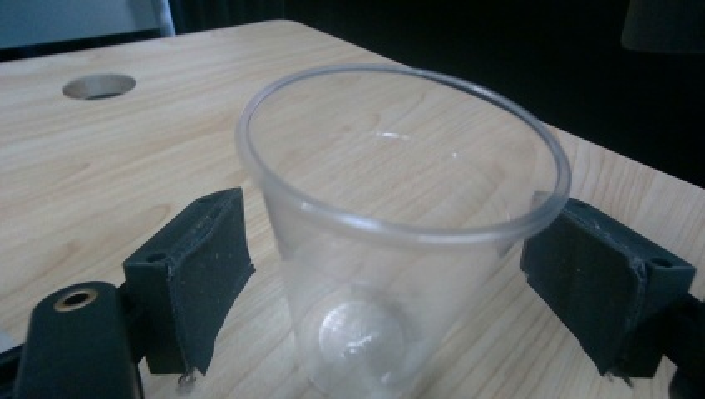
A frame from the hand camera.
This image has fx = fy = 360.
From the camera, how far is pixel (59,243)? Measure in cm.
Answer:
Approx. 16.3cm.
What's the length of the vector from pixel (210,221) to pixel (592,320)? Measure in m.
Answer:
Approx. 0.085m.
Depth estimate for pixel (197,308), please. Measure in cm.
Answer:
Approx. 7.1cm.
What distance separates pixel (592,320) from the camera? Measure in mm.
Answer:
Approx. 76mm.
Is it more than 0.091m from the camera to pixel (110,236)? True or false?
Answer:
True.
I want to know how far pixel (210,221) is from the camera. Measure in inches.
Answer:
Approx. 3.1in.
